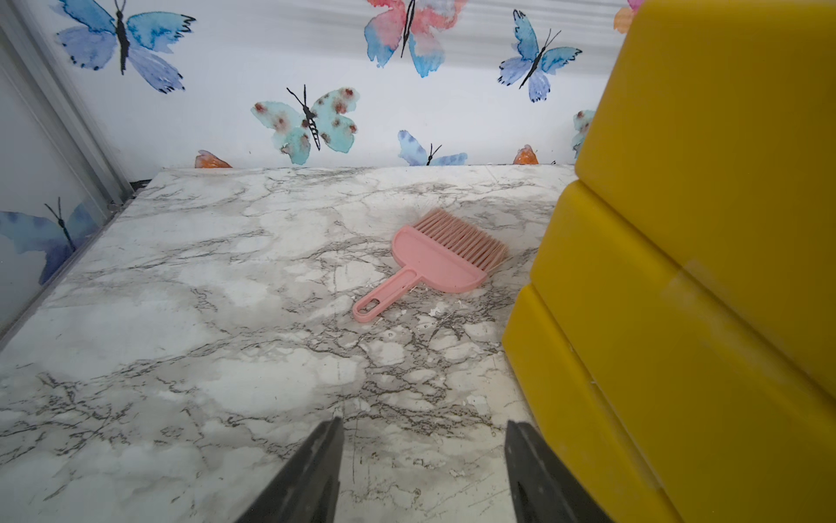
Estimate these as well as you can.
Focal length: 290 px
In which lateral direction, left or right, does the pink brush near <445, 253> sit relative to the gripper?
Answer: Right
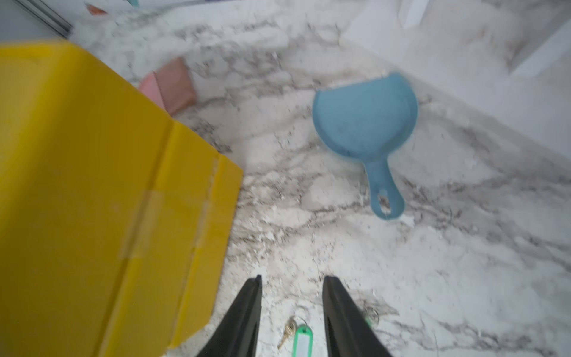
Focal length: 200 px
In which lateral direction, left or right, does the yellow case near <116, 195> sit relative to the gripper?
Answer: Left
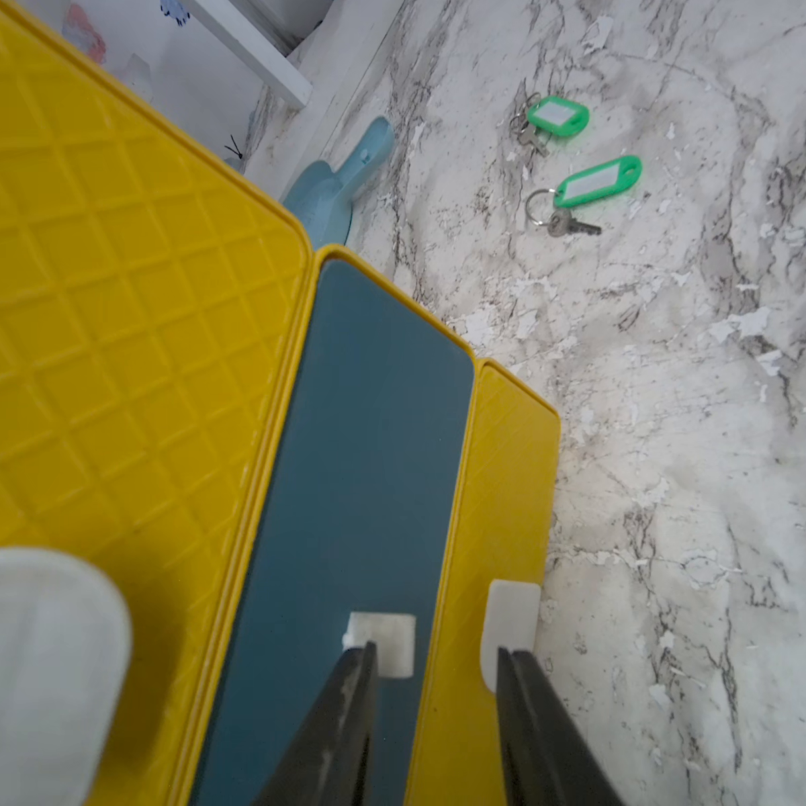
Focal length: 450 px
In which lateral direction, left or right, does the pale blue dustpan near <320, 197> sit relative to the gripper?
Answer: Left
